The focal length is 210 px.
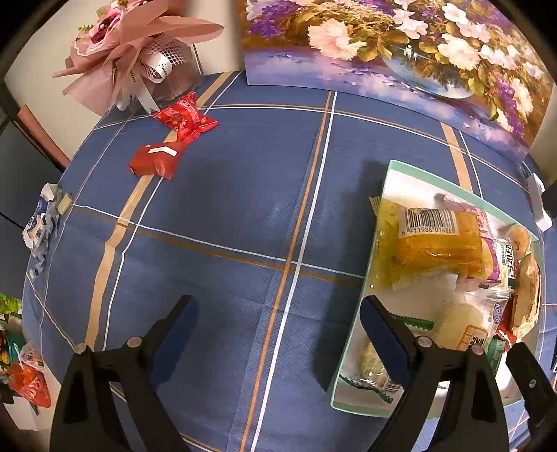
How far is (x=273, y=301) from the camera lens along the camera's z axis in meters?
0.182

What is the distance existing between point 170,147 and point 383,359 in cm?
31.3

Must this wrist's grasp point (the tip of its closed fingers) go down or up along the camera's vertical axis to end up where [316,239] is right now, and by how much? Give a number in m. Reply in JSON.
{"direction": "up", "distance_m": 0.034}

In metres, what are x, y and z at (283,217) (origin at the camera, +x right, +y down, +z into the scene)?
(0.006, -0.021, 0.211)

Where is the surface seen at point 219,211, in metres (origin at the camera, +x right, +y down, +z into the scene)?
(-0.062, -0.028, 0.222)

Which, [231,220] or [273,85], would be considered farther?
[273,85]

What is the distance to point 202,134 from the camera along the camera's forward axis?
10.92 inches

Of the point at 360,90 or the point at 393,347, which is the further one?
the point at 360,90

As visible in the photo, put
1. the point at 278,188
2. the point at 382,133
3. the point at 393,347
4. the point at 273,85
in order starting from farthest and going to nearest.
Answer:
1. the point at 273,85
2. the point at 382,133
3. the point at 278,188
4. the point at 393,347

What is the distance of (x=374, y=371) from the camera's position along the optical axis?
0.425 feet

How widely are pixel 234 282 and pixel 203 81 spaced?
444 mm

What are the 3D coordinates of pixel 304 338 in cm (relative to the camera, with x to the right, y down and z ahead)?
(2.3, 8.5, 16.7)

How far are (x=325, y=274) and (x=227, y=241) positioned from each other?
0.100 metres

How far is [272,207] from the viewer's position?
8.53 inches

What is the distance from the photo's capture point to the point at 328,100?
281mm

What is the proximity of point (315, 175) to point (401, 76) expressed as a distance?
0.796 feet

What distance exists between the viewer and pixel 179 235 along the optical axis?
0.217 metres

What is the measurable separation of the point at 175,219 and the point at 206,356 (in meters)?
0.151

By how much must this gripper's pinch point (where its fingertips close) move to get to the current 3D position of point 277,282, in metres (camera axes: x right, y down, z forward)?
(0.001, 0.004, 0.057)

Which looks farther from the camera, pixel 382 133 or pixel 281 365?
pixel 382 133

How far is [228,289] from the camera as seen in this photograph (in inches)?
7.47

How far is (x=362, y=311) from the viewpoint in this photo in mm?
105

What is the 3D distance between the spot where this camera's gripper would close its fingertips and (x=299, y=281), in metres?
0.059

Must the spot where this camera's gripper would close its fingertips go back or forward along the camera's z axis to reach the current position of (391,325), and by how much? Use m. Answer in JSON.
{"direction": "back", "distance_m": 0.052}

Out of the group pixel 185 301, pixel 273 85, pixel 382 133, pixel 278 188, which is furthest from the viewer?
pixel 273 85

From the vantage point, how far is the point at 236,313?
181 millimetres

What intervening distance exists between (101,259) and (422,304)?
1.236ft
